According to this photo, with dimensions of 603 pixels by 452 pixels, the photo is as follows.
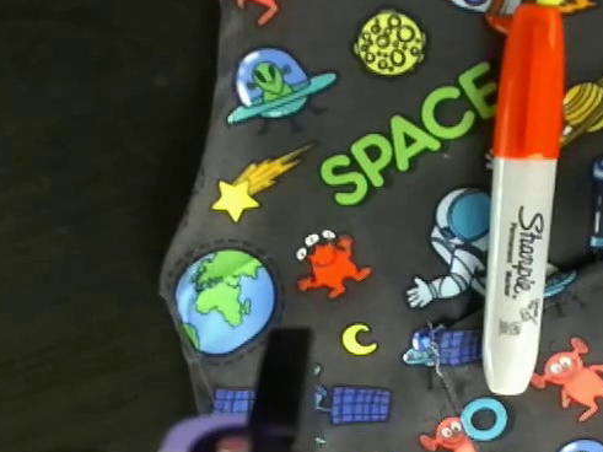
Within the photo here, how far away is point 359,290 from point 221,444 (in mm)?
221

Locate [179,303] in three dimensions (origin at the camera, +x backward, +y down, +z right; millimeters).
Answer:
(-333, 29, -44)

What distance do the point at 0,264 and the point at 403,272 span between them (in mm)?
152

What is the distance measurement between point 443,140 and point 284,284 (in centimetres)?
8.0

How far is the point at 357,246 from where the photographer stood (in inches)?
12.98

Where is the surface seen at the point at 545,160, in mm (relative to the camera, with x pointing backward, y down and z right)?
(-301, -22, 83)

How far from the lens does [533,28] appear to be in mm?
293

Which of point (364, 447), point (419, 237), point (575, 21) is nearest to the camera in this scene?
point (575, 21)

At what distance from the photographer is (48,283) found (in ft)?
1.15

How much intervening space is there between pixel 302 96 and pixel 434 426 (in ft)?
0.45

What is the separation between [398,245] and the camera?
0.33 meters

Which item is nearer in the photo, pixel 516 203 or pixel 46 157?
pixel 516 203

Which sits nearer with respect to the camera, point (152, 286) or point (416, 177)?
point (416, 177)

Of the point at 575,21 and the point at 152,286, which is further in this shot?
the point at 152,286

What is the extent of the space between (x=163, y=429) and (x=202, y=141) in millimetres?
115

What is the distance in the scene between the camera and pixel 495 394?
1.101ft

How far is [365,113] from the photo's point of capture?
0.32 m

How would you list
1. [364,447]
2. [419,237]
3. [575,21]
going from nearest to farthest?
[575,21]
[419,237]
[364,447]

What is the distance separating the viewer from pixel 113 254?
0.34 metres

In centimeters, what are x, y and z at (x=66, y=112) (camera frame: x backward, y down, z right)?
(-33.5, -4.0, -8.3)

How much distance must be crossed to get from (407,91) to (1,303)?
174 mm

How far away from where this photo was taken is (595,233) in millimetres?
316

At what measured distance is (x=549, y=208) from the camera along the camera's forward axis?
30.8cm
